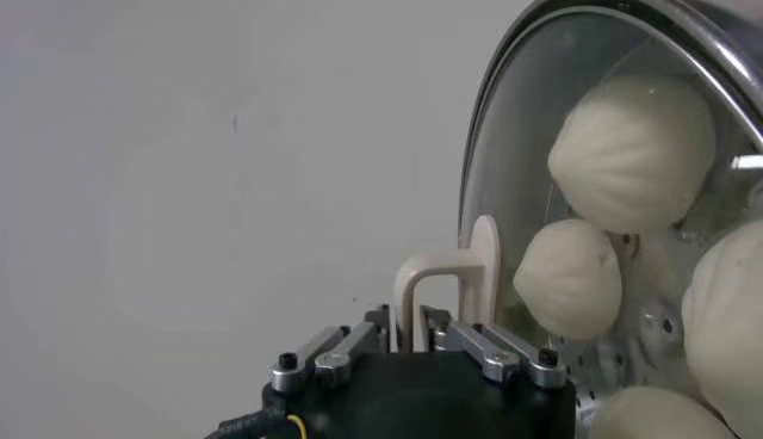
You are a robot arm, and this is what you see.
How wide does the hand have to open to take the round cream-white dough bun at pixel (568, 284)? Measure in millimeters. 63 mm.
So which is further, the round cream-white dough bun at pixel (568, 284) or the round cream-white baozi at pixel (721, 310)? The round cream-white dough bun.
